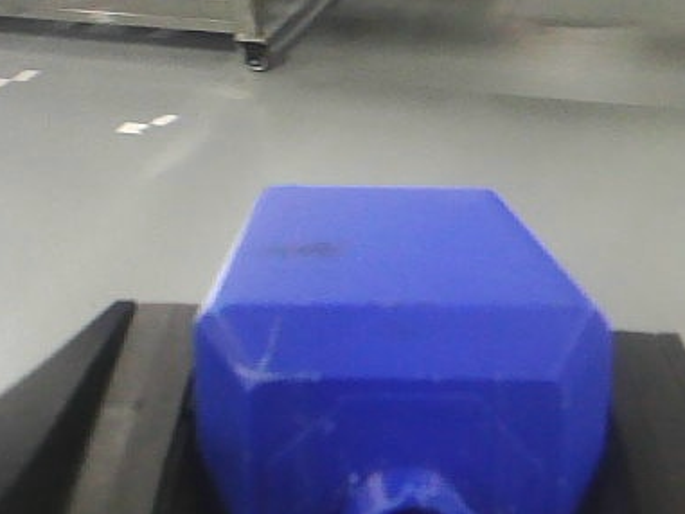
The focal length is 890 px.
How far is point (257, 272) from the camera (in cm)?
10.2
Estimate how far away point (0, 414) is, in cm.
8.8
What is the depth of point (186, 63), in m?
2.579
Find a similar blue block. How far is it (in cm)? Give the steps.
Position in the image: (403, 376)
Edge pixels: (198, 421), (604, 426)
Size in pixels = √((604 − 198)² + (426 − 421)²) = 406 px
True size ≈ 4.2 cm
Depth = focal length × true size ÷ size in pixels = 890 × 4.2 ÷ 406 = 9.2 cm
